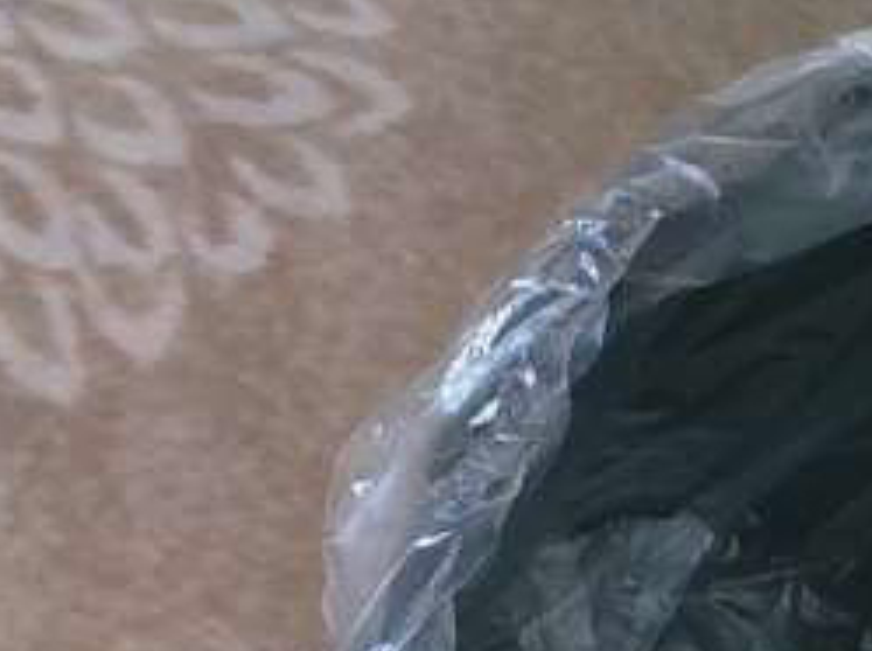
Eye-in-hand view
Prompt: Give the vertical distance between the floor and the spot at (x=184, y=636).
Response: 0.0 cm

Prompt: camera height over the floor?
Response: 48.1 cm

